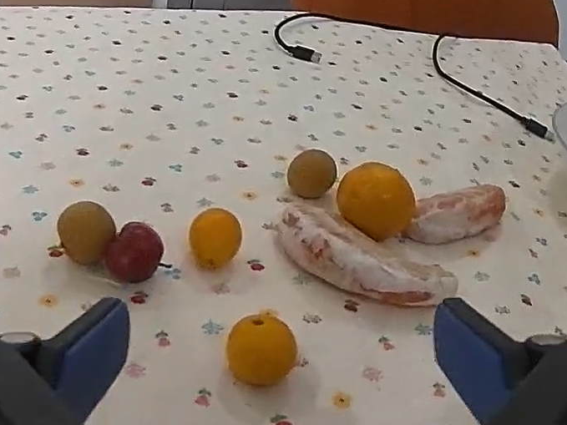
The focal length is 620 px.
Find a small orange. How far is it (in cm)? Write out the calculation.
Location: (261, 350)
Opposite edges: (232, 378), (286, 324)
Size in pixels = √((286 − 232)² + (378 − 324)²) = 76 px
Physical size ≈ 2.7 cm
Depth = focal length × physical size ÷ size in pixels = 620 × 2.7 ÷ 76 = 22.0 cm
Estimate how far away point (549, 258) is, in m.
0.316
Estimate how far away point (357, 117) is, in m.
0.428
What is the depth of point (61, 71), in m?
0.422
